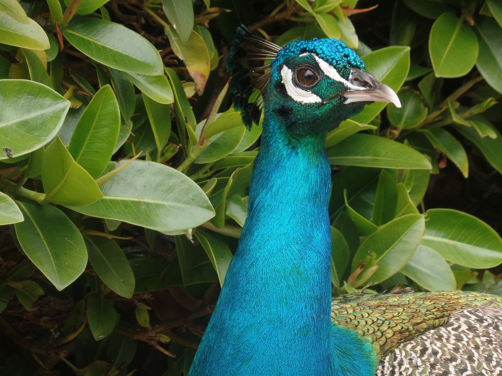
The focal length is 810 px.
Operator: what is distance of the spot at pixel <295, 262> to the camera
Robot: around 45.7 cm
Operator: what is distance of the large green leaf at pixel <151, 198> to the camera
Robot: around 47.5 cm
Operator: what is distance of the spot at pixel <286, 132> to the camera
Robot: around 47.8 cm
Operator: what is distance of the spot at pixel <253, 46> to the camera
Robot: around 53.4 cm
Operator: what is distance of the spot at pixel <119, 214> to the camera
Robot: around 46.8 cm
